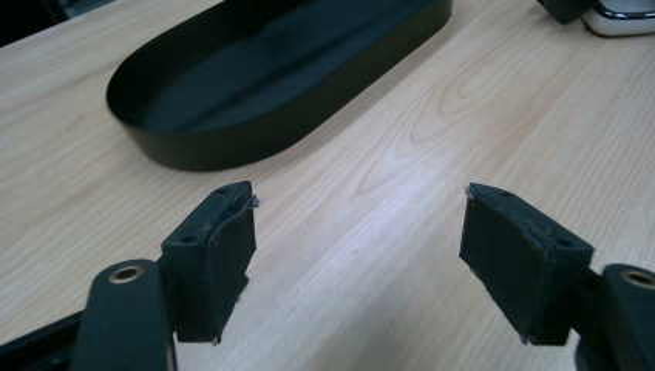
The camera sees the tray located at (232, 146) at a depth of 18.5 centimeters.
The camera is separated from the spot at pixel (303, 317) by 13.6 centimeters.
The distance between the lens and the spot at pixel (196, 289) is 7.1 centimeters.
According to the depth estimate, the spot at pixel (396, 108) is 21.1 centimeters from the camera.
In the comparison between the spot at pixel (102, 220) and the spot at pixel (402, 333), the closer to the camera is the spot at pixel (402, 333).
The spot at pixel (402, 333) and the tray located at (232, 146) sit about 12.7 centimeters from each other.
